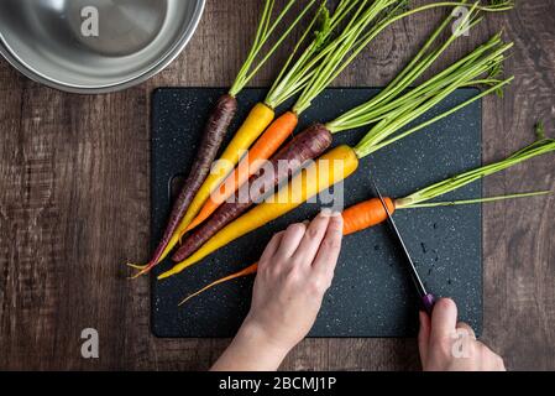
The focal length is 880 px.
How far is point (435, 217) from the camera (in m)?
0.962
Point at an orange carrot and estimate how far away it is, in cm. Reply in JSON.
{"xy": [350, 227], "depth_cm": 94.3}
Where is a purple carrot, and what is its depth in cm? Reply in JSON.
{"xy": [265, 182], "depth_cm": 94.6}
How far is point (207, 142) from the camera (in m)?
0.944
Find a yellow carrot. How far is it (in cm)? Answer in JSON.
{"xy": [279, 202], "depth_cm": 94.2}
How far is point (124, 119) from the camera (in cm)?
97.0
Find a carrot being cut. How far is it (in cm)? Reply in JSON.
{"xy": [420, 201], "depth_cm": 95.1}
